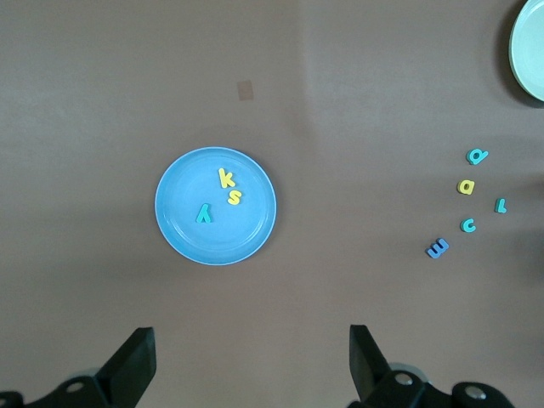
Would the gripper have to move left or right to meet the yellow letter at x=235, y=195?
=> The yellow letter at x=235, y=195? left.
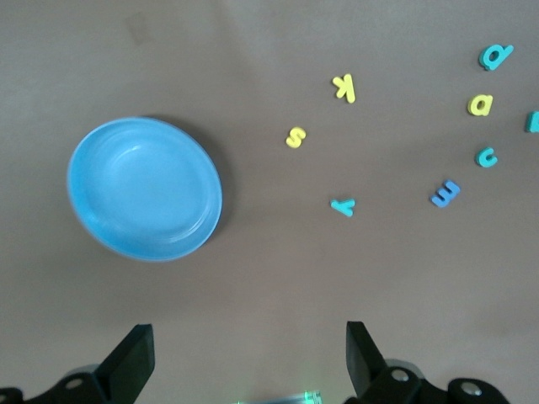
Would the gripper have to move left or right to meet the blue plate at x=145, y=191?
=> The blue plate at x=145, y=191? left.
